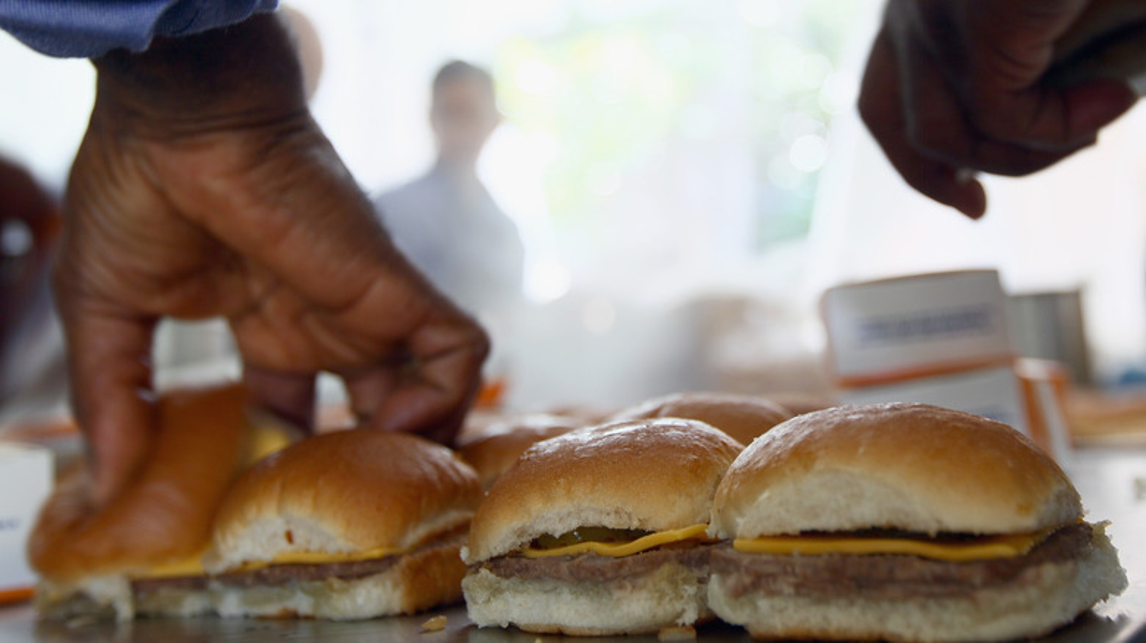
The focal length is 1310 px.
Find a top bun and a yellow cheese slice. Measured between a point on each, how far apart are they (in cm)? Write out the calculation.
Top bun: at (892, 477), depth ~ 24.9 cm
Yellow cheese slice: at (894, 546), depth ~ 25.1 cm
Difference in the image plane ~ 1.3 cm
Depth difference = 25.1 - 24.9 = 0.2 cm
Straight-line distance = sqrt(difference in the image plane**2 + depth difference**2) = sqrt(1.3**2 + 0.2**2) = 1.3 cm
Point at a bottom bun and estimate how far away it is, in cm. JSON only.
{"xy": [353, 595], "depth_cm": 32.4}
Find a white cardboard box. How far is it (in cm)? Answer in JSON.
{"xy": [957, 394], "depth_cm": 46.1}
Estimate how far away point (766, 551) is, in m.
0.263
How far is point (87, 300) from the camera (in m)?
0.375
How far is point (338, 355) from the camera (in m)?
0.396
